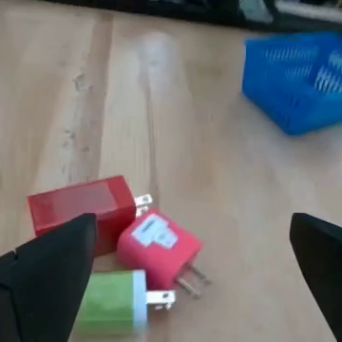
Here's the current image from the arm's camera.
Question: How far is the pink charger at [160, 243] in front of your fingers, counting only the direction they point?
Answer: Approx. 5.0 centimetres

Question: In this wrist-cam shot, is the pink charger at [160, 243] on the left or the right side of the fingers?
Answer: Left

